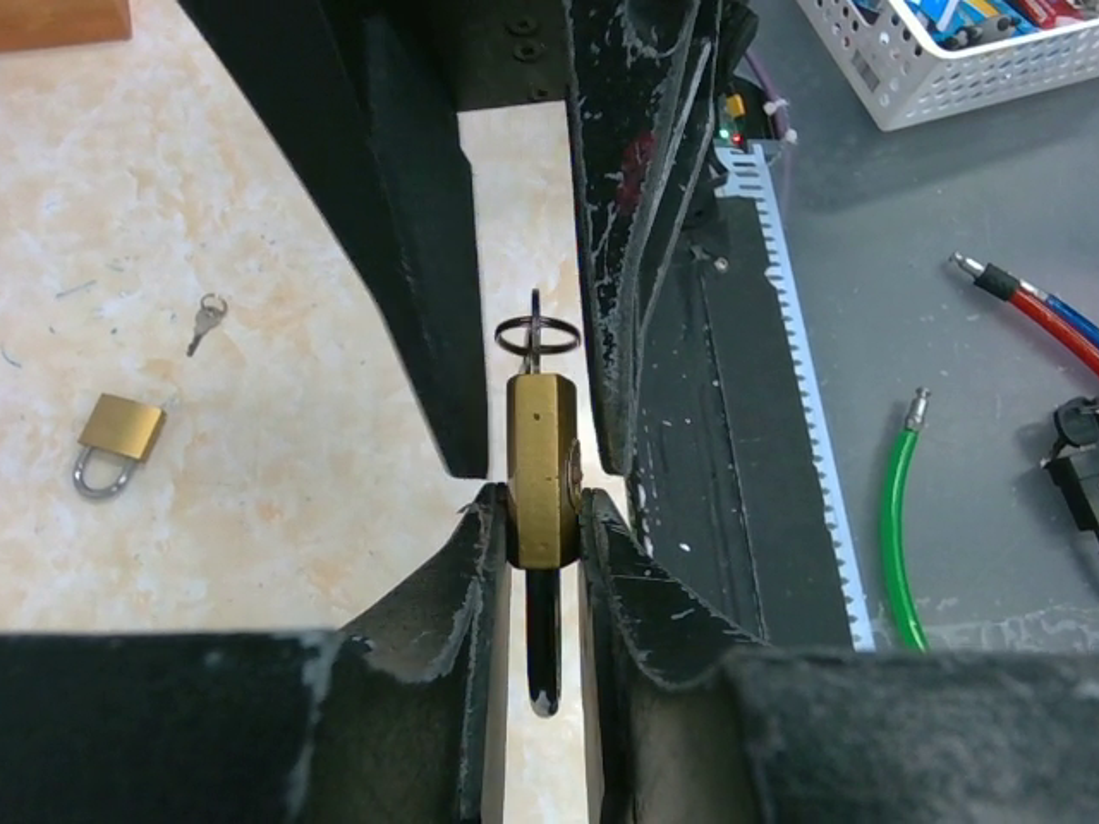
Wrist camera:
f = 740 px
depth from camera for the brass padlock near (122, 430)
Answer in cm. 41.4 cm
depth from camera for the silver key
Answer in cm. 46.0 cm
I'm curious how wide the brass padlock near (122, 430) is. Answer in cm. 3.8 cm
What's the spatial distance between the silver key near (213, 304) and the brass padlock near (122, 430) (cm)? 9.5 cm
Can u tell how long the brass padlock near (122, 430) is
Answer in cm. 5.8 cm
